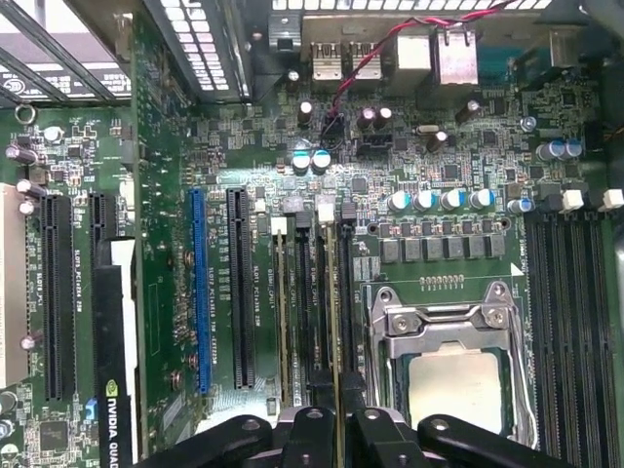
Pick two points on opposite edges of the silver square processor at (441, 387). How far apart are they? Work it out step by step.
True size ≈ 4.3 cm
Edges: (409, 387), (500, 387)
Size in pixels = 500 - 409 = 91 px
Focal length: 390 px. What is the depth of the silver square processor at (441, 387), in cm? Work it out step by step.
Distance = focal length * true size / size in pixels = 390 * 4.3 / 91 = 18.4 cm
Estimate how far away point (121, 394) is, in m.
0.109
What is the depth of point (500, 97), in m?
0.193
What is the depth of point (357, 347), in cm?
18.2
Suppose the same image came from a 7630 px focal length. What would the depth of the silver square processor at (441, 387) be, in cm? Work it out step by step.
Distance = focal length * true size / size in pixels = 7630 * 4.3 / 91 = 360.5 cm
